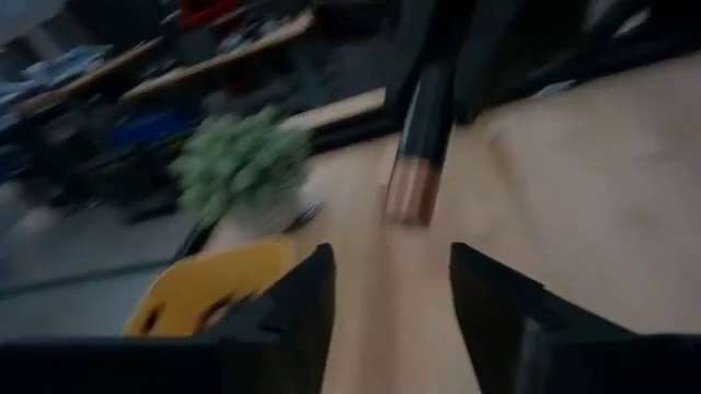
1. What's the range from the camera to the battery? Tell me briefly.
The battery sits 100 mm from the camera.
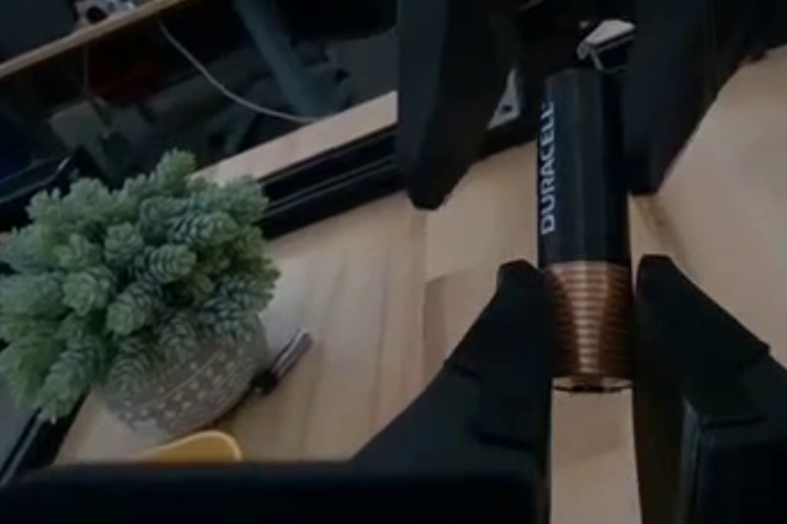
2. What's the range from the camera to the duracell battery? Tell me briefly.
The duracell battery sits 105 mm from the camera.
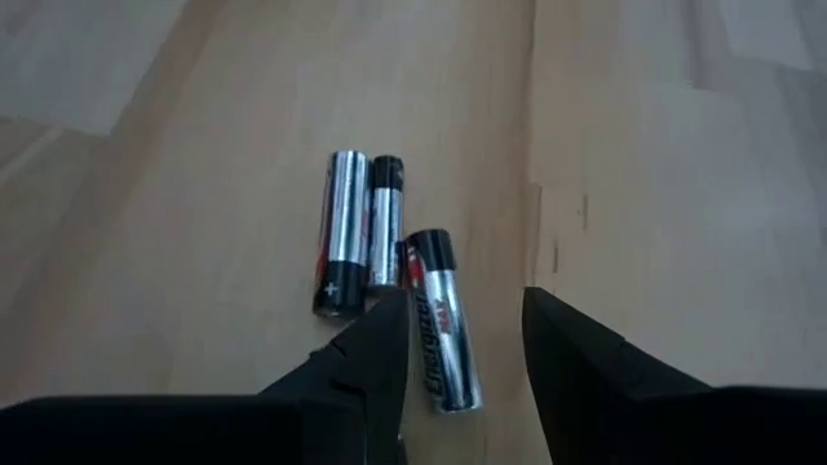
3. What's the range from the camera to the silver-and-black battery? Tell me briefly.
The silver-and-black battery sits 111 mm from the camera.
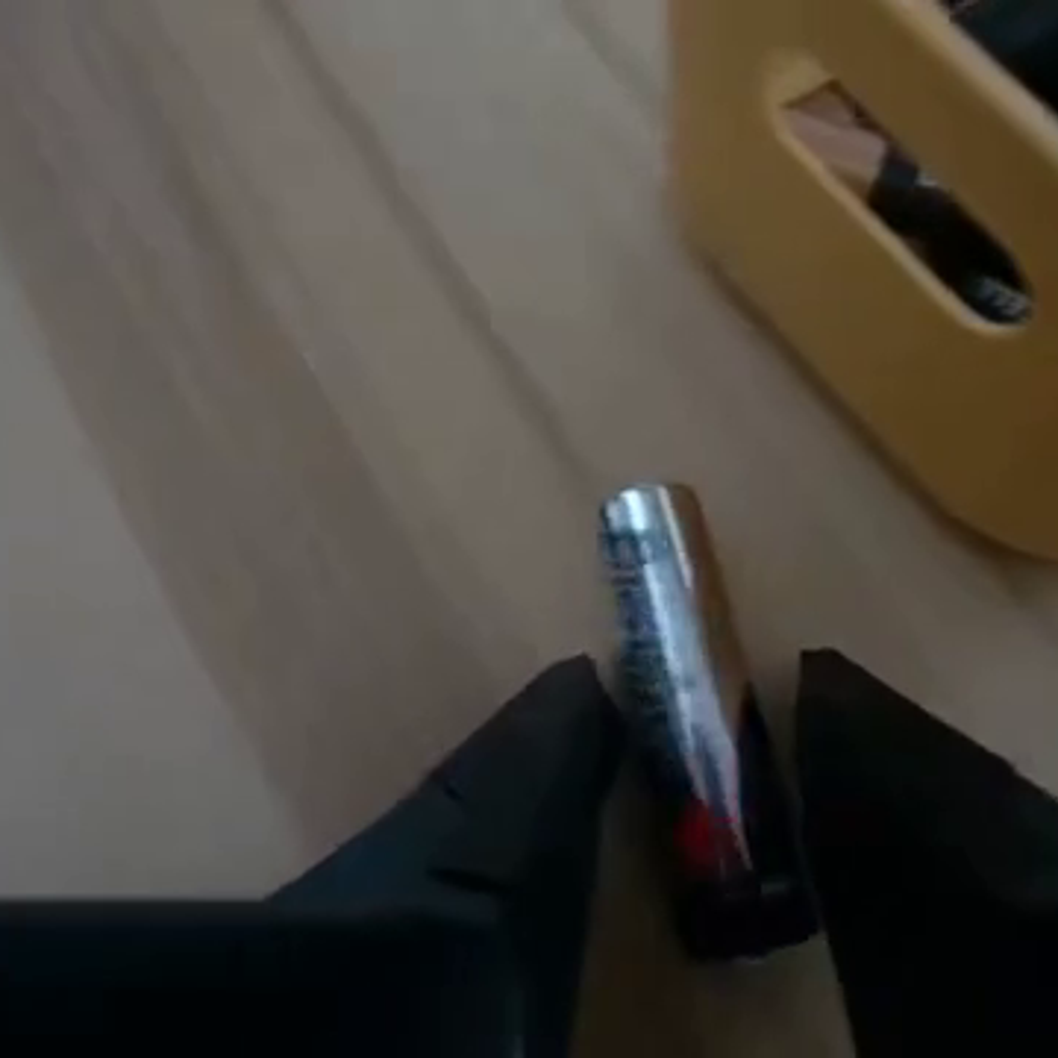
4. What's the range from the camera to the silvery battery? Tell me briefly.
The silvery battery sits 95 mm from the camera.
